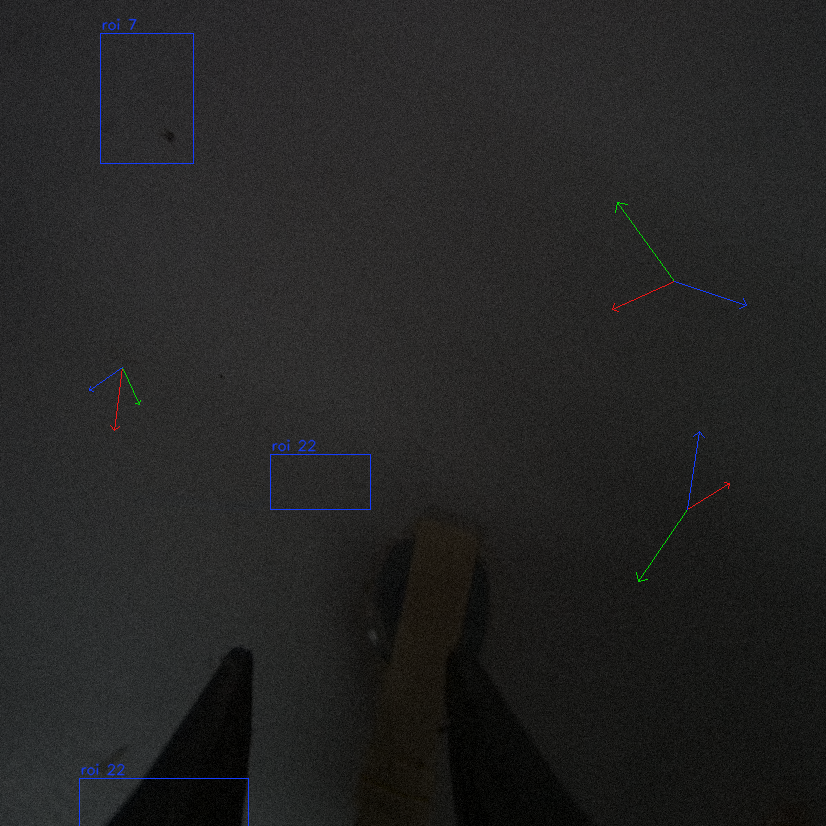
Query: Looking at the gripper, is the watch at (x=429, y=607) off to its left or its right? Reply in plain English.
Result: With the gripper as reference, the watch at (x=429, y=607) sits to the right.
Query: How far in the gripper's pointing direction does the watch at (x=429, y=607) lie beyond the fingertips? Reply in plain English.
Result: Projected onto the approach axis, the distance from the fingertips to the watch at (x=429, y=607) comes to 0.9 in.
